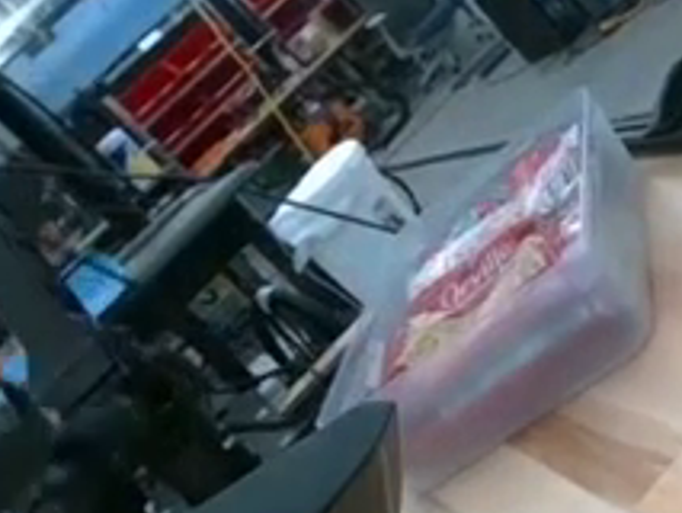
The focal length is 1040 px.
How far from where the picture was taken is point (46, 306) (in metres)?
0.589

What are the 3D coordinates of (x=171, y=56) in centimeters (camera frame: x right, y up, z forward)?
(-69.3, 85.2, 454.3)

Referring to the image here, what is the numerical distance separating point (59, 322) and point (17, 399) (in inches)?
1.80

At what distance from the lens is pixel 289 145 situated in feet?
15.074

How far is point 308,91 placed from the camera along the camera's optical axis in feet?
15.079

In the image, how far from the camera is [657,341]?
480 mm

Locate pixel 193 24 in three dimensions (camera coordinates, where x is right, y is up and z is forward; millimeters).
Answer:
(-603, 995, 4558)

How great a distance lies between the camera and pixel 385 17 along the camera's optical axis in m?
4.633

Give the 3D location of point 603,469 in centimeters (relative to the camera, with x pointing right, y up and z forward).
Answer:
(11.5, -9.3, 43.1)

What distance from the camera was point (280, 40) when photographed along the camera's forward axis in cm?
460.3

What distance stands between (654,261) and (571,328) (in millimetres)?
87

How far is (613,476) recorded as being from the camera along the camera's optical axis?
0.420 metres

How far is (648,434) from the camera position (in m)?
0.424

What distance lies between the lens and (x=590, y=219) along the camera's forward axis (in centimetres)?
50.4
